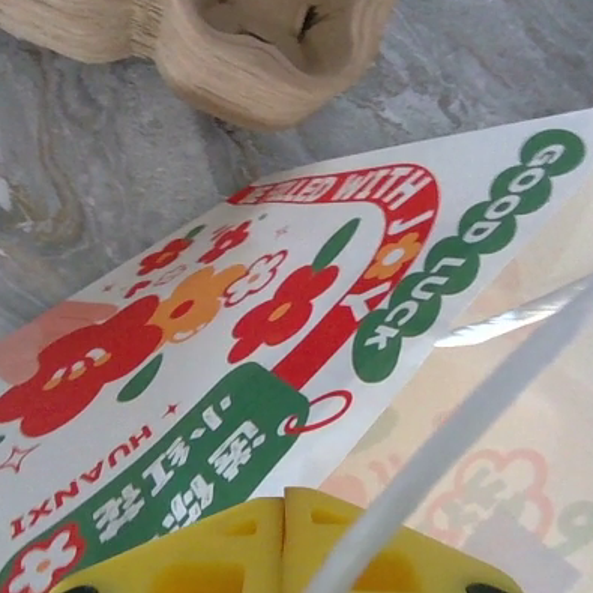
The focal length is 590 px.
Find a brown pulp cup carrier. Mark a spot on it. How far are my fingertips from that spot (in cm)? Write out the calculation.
Where the fingertips would meet: at (281, 521), depth ≈ 9.3 cm
Brown pulp cup carrier: at (158, 6), depth ≈ 27.5 cm
Forward = object depth - fingertip depth = 27.5 - 9.3 = 18.2 cm
Right of the fingertips ≈ -5.6 cm
Down from the fingertips ≈ -17.4 cm
Total distance = √(forward² + right² + down²) = √(18.2² + (-5.6)² + (-17.4)²) = 25.8 cm
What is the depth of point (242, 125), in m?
0.35
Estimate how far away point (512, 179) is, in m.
0.15
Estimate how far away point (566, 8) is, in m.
0.45
